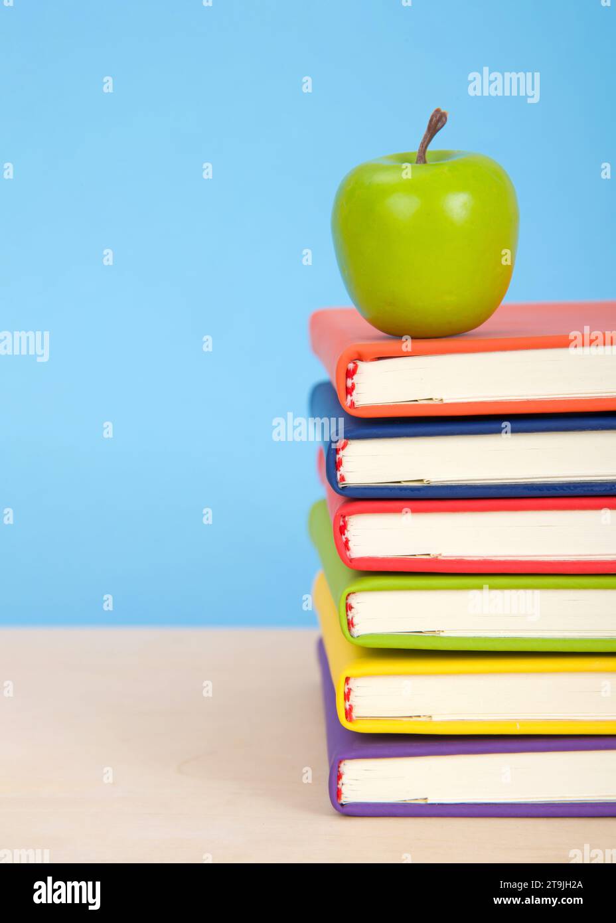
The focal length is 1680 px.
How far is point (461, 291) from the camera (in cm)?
63.3
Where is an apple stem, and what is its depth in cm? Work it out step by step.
Pixel: (431, 133)
Endpoints: (416, 163), (442, 109)
Size in the image = sqrt((442 - 416)**2 + (163 - 109)**2) = 60 px
Physical size ~ 2.3 cm
Distance = focal length * physical size / size in the image = 1680 * 2.3 / 60 = 64.4 cm
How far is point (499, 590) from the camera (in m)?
0.638
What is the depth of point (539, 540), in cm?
63.7
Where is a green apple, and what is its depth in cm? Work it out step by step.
Pixel: (426, 238)
Endpoints: (411, 334), (445, 113)
Size in the image = sqrt((445 - 411)**2 + (334 - 113)**2) = 224 px
Physical size ~ 8.4 cm
Distance = focal length * physical size / size in the image = 1680 * 8.4 / 224 = 63.0 cm
